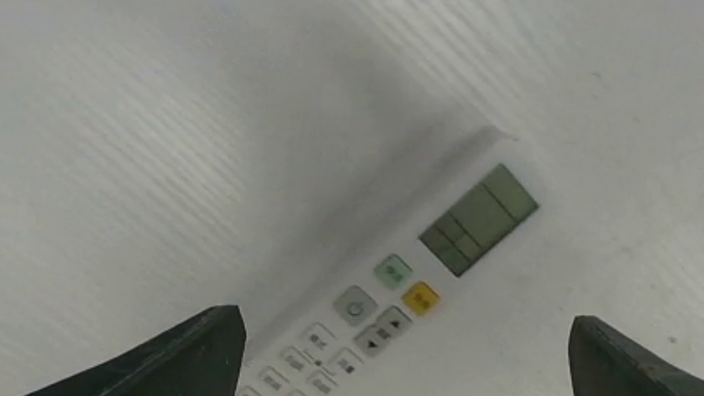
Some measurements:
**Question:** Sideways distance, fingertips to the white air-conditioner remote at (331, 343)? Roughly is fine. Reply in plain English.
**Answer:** The side-to-side move that centers the gripper on the white air-conditioner remote is 3 centimeters to the left.

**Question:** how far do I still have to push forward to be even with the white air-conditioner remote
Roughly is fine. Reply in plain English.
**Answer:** Counting only the direction the gripper points, the white air-conditioner remote is ahead of the jaw tips by 4 centimeters.

